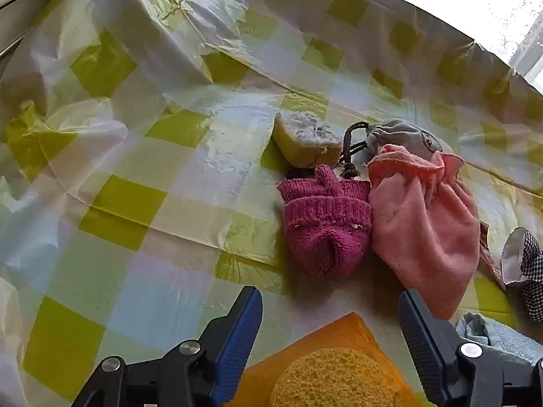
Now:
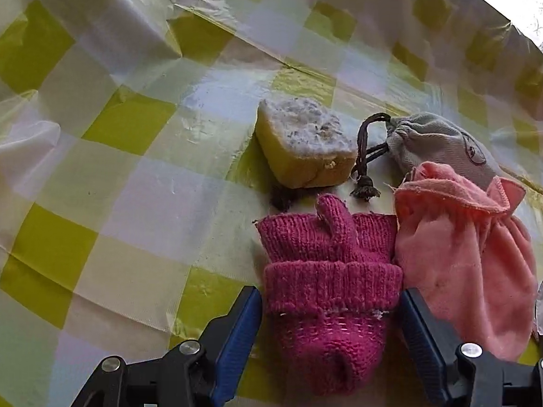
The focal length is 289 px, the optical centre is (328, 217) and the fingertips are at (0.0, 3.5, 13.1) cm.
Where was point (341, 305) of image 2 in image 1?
[331, 219]
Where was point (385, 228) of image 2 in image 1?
[361, 187]
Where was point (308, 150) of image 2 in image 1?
[309, 142]
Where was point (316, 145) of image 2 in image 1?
[314, 139]
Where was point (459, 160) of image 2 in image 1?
[418, 149]
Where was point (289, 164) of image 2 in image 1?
[297, 151]
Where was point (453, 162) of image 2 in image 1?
[412, 149]
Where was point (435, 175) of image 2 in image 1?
[391, 150]
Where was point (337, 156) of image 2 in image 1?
[328, 145]
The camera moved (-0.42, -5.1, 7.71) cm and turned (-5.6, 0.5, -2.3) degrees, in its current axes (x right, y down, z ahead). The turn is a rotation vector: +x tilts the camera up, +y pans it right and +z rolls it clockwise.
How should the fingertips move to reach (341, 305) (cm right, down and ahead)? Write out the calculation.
Same point in image 1: (331, 219)
Lens distortion: small
Corrected for the turn = (331, 219) rotated by (5.6, -0.5, 2.3) degrees = (329, 191)
Disparity in y = 191 − 305 = -114 px
Pixels from centre = 191 − 217 = -26 px
Depth = (focal length × move down − pixels from centre × move ahead) / disparity = (289 × (-5.1) − (-26) × 7.71) / (-114) = (-1473.9 − (-200.46)) / (-114) = -1273.44 / (-114) = 11.2 cm
Right of the camera = (x − centre x) × depth / focal length = (341 − 328) × 11.2 / 289 = 0.5 cm
Down from the camera = (y − centre y) × depth / focal length = (305 − 217) × 11.2 / 289 = 3.4 cm
Offset = (right, down, depth) − fingertips = (0.5, 3.4, 11.2) − (0.0, 3.5, 13.1) = (0.5, -0.1, -1.9) cm
Between the fingers? yes
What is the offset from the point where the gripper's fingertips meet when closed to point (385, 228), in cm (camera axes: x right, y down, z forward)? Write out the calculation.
Same point in image 1: (361, 187)
Lens distortion: small
Corrected for the turn = (361, 187) rotated by (5.6, -0.5, 2.3) degrees = (361, 159)
Disparity in y = 159 − 228 = -69 px
Pixels from centre = 159 − 217 = -58 px
Depth = (focal length × move down − pixels from centre × move ahead) / disparity = (289 × (-5.1) − (-58) × 7.71) / (-69) = (-1473.9 − (-447.18)) / (-69) = -1026.72 / (-69) = 14.9 cm
Right of the camera = (x − centre x) × depth / focal length = (385 − 328) × 14.9 / 289 = 2.9 cm
Down from the camera = (y − centre y) × depth / focal length = (228 − 217) × 14.9 / 289 = 0.6 cm
Offset = (right, down, depth) − fingertips = (2.9, 0.6, 14.9) − (0.0, 3.5, 13.1) = (2.9, -2.9, 1.8) cm
Between the fingers? no
